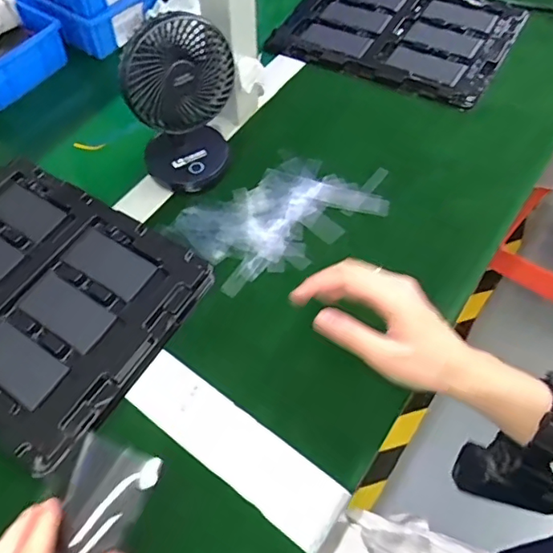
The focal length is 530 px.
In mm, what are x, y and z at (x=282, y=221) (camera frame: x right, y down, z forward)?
(5, -58, 552)

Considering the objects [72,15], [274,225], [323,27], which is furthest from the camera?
[323,27]

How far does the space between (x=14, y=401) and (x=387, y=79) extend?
0.569 metres

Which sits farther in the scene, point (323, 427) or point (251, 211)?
point (251, 211)

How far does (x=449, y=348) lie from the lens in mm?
395

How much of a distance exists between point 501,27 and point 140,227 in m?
0.613

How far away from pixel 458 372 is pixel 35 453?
318mm

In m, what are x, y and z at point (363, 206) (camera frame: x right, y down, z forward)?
(0.090, -0.074, 0.562)

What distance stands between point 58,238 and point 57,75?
1.128 ft

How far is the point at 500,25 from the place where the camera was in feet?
2.553

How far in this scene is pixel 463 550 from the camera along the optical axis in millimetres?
600

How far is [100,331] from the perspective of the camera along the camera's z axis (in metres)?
0.454

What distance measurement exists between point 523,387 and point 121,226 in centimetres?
36.7

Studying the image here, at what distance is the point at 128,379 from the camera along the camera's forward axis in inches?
17.48

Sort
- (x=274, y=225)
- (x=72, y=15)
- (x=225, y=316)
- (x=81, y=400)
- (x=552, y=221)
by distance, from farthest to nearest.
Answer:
(x=552, y=221) > (x=72, y=15) > (x=274, y=225) > (x=225, y=316) > (x=81, y=400)

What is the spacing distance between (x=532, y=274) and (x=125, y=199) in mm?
1105

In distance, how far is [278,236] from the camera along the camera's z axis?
540mm

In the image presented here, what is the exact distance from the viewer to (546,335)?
144.2cm

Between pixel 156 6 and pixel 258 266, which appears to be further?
pixel 156 6

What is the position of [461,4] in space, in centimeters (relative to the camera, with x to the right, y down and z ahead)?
(27.7, -41.1, 80.3)

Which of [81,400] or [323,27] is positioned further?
[323,27]

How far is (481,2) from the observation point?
0.806m

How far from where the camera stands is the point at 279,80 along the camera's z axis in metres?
0.739
